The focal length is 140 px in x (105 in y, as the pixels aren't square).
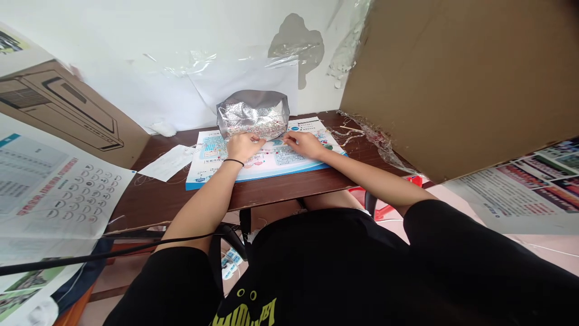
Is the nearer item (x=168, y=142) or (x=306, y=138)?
(x=306, y=138)

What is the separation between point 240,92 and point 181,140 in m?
0.316

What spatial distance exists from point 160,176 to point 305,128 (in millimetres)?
458

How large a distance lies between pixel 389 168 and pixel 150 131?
2.360 ft

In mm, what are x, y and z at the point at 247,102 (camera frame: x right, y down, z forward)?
(-116, -236, 418)

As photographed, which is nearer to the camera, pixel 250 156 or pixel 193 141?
pixel 250 156

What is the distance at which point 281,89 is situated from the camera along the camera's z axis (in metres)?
0.440

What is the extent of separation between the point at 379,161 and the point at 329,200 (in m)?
0.226

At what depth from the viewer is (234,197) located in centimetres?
32.8

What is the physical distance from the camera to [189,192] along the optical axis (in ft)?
1.124

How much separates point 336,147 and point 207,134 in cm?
41.7

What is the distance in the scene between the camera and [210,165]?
392 mm

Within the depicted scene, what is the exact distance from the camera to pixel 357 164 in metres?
0.315

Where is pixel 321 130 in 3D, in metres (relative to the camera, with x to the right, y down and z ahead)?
(0.110, -0.141, 0.467)

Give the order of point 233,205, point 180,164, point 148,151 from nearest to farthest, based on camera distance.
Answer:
point 233,205
point 180,164
point 148,151

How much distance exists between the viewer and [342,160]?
1.068 feet

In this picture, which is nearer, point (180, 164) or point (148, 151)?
point (180, 164)

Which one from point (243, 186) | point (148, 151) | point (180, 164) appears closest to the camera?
point (243, 186)

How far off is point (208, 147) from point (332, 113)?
0.466 m

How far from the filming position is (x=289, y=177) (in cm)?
35.7

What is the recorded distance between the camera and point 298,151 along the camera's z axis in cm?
35.3

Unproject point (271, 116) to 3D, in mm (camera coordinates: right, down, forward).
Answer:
(-53, -206, 475)

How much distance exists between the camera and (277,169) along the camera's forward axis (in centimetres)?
37.2
